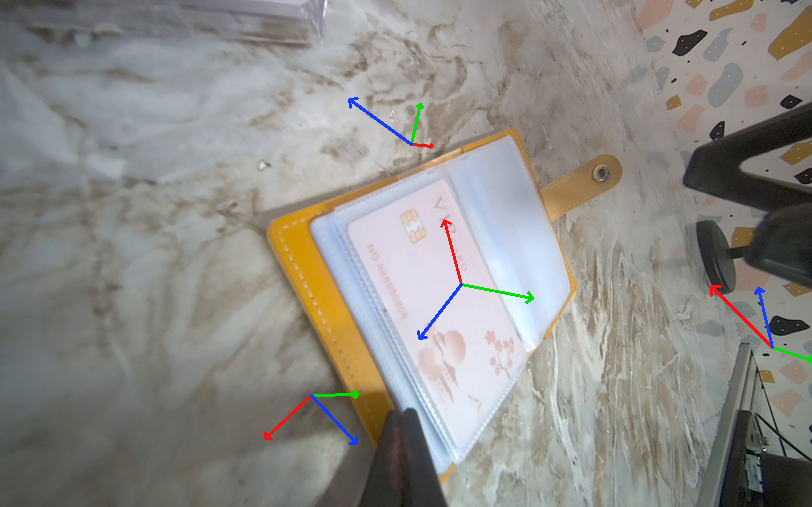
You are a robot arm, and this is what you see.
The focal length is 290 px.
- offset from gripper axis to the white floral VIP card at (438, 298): Right 2 cm; up 3 cm.
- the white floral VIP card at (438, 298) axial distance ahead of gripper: 3 cm.
